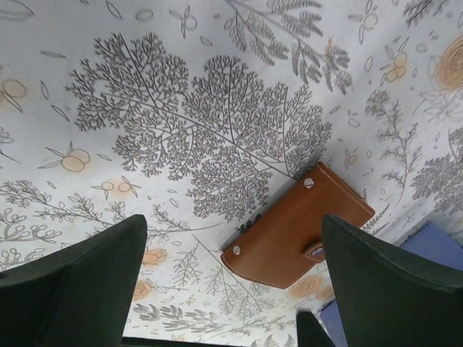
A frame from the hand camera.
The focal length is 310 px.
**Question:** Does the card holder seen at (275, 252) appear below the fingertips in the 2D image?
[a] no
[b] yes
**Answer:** [b] yes

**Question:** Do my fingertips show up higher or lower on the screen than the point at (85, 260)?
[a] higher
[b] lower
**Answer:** [a] higher

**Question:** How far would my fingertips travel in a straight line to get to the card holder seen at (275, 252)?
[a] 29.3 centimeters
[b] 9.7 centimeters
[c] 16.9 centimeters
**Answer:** [b] 9.7 centimeters

